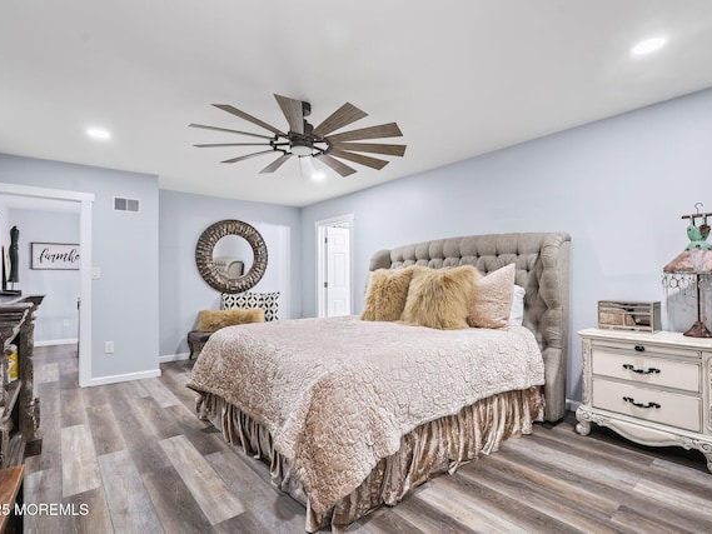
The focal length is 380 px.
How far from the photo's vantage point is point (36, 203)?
6218mm

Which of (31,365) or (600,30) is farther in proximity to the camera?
(31,365)

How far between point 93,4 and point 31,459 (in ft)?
8.75

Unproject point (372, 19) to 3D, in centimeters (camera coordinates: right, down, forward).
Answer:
(8, -121, 184)

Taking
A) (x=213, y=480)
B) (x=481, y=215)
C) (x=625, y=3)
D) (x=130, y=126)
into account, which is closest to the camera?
(x=625, y=3)

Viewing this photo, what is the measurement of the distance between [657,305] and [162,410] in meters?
4.00

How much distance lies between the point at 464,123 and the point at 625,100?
3.67 ft

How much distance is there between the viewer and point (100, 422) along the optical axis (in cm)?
308

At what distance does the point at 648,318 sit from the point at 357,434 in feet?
7.08

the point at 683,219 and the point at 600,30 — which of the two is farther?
the point at 683,219

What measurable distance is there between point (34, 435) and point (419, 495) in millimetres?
2624

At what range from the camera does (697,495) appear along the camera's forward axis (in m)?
1.91

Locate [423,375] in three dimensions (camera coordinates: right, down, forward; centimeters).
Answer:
(38, 61, 210)

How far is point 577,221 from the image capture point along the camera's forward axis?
3.13 m

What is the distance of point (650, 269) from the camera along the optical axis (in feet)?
8.91

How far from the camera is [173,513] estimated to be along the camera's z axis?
187 cm

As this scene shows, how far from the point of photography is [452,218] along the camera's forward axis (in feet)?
13.5

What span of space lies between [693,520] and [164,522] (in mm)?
2483

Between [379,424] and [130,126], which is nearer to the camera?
[379,424]

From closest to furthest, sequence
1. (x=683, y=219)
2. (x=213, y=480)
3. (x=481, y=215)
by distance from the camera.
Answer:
(x=213, y=480) → (x=683, y=219) → (x=481, y=215)

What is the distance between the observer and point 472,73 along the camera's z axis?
2.33 meters

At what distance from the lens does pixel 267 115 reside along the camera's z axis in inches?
116

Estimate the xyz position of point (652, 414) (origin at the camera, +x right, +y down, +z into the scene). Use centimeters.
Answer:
(188, 94, 234)
